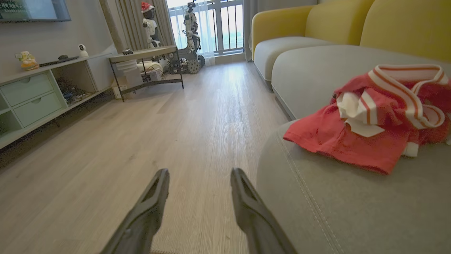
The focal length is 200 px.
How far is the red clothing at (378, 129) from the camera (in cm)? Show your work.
Actual size ≈ 12.7 cm
Opposite edges: (350, 80), (397, 160)
Size in pixels = √((397 - 350)² + (160 - 80)²) = 93 px
Distance from the camera = focal length · actual size / size in pixels = 200 · 12.7 / 93 = 27.3 cm
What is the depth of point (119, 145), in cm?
131.6
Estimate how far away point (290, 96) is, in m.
1.07
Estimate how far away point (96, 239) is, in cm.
68.7
